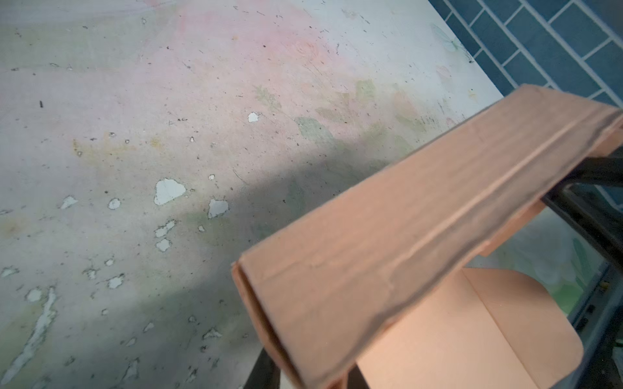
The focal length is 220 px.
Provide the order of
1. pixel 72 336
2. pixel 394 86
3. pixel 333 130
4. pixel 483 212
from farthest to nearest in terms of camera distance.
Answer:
pixel 394 86 → pixel 333 130 → pixel 72 336 → pixel 483 212

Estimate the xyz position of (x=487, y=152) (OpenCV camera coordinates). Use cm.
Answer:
(7.1, -2.2, 8.4)

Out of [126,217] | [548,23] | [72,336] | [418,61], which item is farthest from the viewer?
[548,23]

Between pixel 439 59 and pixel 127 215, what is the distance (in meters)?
0.539

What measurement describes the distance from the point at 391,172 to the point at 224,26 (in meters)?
0.274

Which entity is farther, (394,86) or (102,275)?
(394,86)

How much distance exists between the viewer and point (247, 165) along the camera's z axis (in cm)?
18.9

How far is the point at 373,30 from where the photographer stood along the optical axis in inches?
14.51

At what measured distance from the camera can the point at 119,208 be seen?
0.145 m

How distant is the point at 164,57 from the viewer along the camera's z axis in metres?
0.204

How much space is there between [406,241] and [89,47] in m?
0.276

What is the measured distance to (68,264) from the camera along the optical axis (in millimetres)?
126

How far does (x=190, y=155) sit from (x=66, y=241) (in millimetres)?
90

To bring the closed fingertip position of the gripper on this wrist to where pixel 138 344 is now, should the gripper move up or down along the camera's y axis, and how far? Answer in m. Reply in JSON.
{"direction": "down", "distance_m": 0.018}

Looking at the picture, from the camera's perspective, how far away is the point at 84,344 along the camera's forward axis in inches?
4.57

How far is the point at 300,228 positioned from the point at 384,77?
33.7 cm

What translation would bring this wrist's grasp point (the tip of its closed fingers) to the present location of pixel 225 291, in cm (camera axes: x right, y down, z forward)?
(-5.2, -0.1, 5.3)

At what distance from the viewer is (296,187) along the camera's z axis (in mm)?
197

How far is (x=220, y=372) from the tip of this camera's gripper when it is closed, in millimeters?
71

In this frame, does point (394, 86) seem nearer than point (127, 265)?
No

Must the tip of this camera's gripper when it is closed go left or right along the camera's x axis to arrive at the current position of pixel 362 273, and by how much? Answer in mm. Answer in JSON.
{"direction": "right", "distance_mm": 20}

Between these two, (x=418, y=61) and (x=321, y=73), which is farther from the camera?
(x=418, y=61)

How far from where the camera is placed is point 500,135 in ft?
0.287

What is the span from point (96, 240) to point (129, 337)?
0.059 m

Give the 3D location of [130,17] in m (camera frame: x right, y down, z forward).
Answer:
(-0.164, -0.174, 0.209)

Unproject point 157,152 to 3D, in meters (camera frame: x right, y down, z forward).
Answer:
(-0.112, -0.043, 0.168)

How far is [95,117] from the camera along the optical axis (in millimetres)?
162
